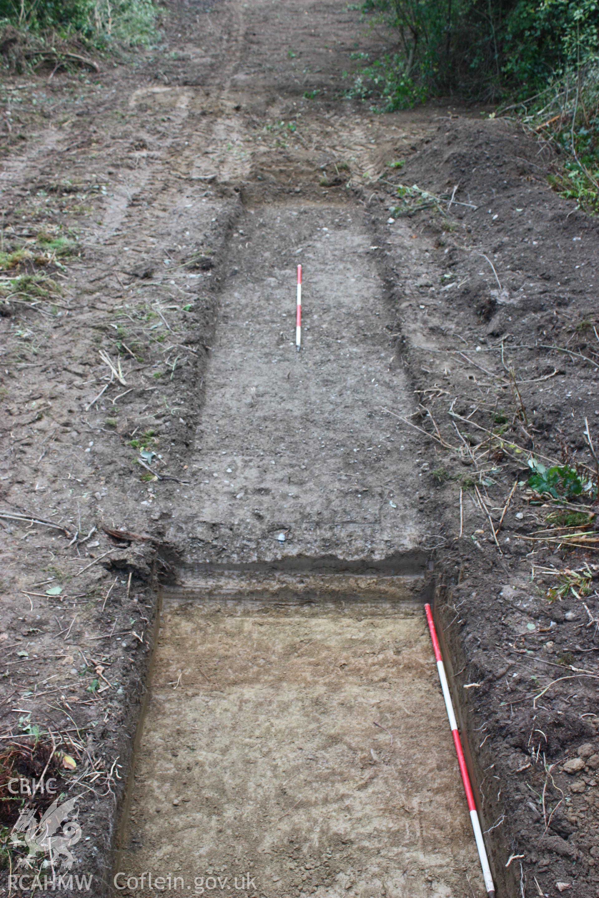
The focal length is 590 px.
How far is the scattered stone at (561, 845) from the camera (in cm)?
210.0
